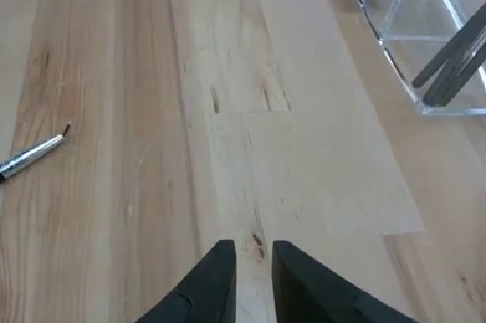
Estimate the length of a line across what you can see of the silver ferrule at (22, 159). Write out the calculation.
Real size ~ 3.0 cm
Opposite edges: (1, 173), (63, 135)
Size in pixels = sqrt((63 - 1)**2 + (173 - 135)**2) = 73 px
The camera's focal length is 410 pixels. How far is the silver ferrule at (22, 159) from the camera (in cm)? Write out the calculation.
Depth = focal length * real size / size in pixels = 410 * 3.0 / 73 = 16.8 cm
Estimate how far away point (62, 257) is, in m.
0.152
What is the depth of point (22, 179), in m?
0.169
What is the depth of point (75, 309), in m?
0.143
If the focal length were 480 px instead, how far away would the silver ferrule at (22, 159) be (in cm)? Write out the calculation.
Depth = focal length * real size / size in pixels = 480 * 3.0 / 73 = 19.7 cm
